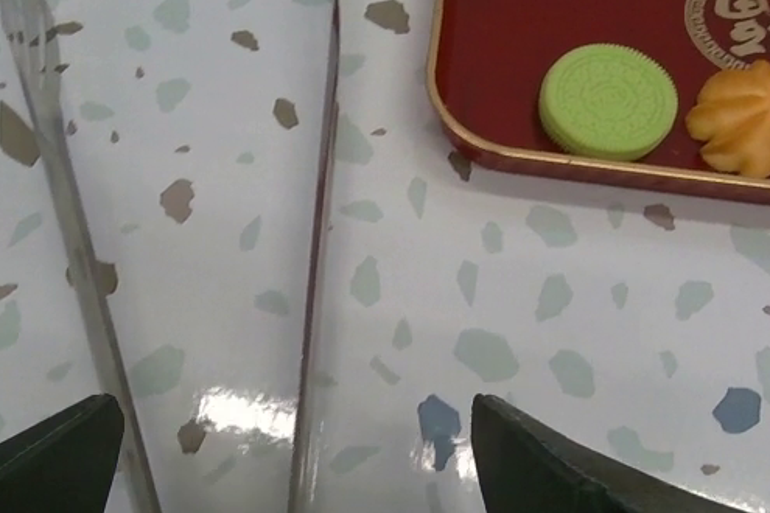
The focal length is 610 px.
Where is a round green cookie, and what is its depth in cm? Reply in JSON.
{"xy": [605, 98], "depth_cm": 20.2}
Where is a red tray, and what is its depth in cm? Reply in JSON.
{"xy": [523, 0], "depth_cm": 23.0}
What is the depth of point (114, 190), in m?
0.213
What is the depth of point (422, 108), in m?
0.217
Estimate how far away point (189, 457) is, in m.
0.181
